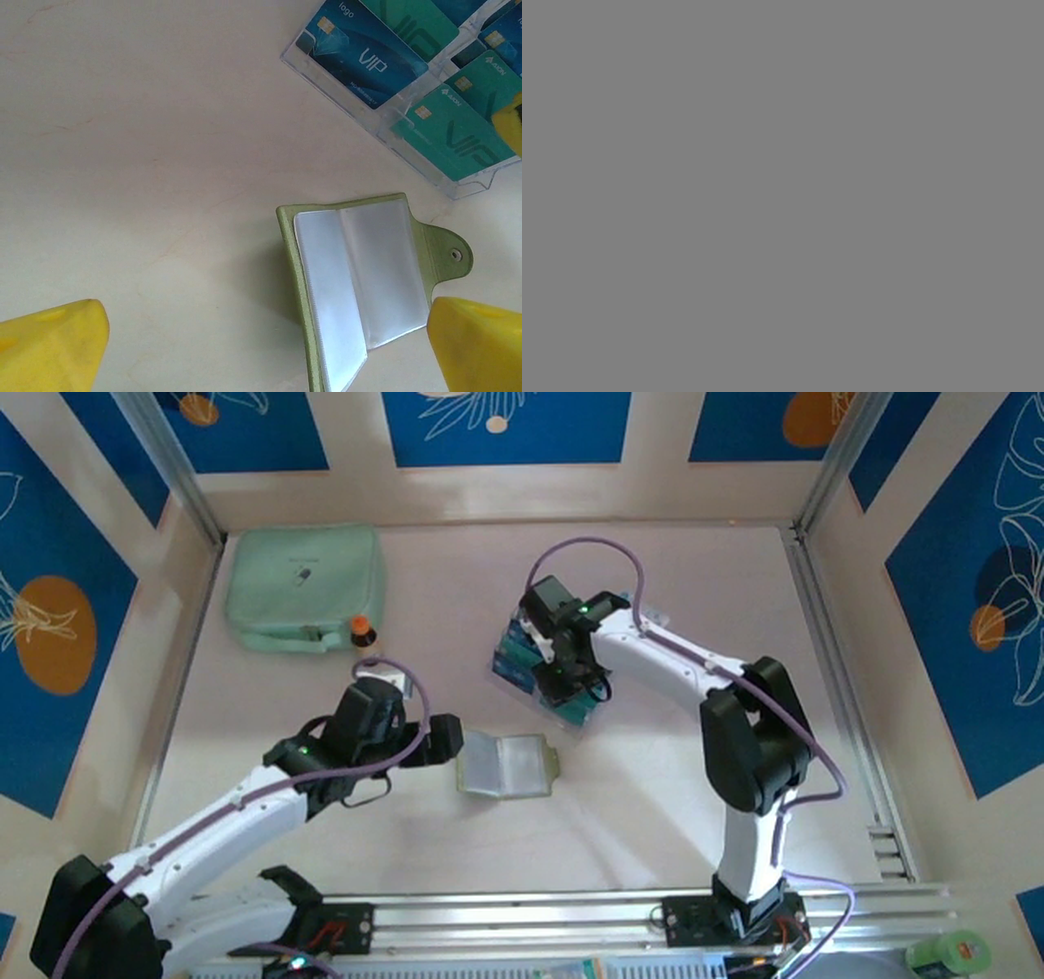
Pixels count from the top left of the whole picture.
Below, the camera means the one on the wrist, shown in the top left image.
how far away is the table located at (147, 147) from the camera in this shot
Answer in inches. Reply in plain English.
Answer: The camera is separated from the table located at (147, 147) by 7.7 inches.
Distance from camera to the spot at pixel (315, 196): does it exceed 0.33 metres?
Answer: Nope
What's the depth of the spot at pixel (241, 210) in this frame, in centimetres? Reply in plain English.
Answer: Seen from the camera, the spot at pixel (241, 210) lies at a depth of 21.0 centimetres.
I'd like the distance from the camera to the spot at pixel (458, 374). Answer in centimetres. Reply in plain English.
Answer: The spot at pixel (458, 374) lies at roughly 8.0 centimetres from the camera.
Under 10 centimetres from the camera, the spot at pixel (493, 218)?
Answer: Nope
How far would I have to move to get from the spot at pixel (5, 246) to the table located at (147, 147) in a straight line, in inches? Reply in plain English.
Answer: Taking depth into account, the spot at pixel (5, 246) and the table located at (147, 147) are 3.5 inches apart.
